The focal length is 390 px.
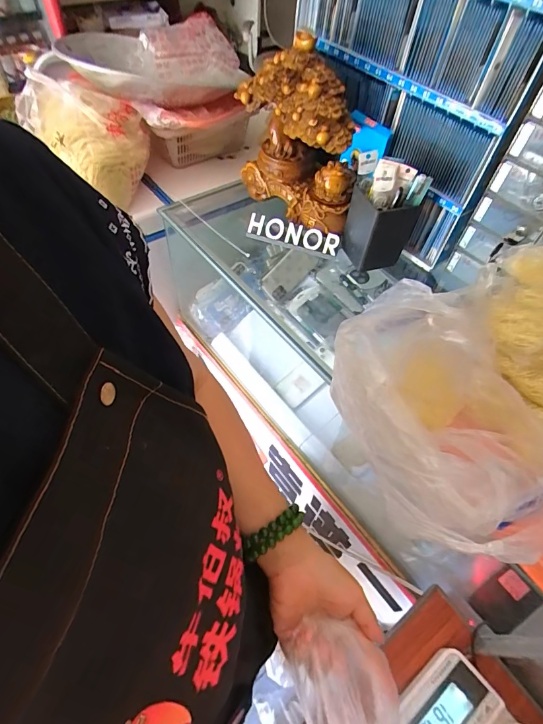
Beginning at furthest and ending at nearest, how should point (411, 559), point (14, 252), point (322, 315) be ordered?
point (322, 315) → point (411, 559) → point (14, 252)

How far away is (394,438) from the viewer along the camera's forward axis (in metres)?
0.38

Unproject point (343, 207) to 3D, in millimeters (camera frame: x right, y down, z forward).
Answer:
(133, -288, 723)

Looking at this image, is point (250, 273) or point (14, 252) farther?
point (250, 273)

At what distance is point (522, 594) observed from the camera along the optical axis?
660mm

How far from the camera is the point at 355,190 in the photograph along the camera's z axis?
699 mm

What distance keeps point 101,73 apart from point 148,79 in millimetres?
87

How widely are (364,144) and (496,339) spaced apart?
44.4 centimetres

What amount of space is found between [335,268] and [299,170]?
30.9 centimetres

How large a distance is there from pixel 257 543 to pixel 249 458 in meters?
0.09

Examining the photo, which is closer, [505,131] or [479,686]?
[479,686]

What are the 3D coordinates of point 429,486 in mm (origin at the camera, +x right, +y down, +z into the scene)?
(142, 112, 349)

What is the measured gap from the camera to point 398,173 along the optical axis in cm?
63.0

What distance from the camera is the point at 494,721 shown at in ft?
1.26

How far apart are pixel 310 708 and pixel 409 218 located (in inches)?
26.02

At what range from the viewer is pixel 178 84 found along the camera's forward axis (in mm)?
752

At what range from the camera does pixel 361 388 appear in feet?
1.32

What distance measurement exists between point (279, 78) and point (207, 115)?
232mm

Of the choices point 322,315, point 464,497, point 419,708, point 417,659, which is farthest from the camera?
point 322,315

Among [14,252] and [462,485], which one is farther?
[462,485]

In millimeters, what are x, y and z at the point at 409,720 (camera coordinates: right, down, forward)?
(136, 353, 383)

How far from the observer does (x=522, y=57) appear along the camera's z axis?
471 mm

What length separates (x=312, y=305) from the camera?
992mm
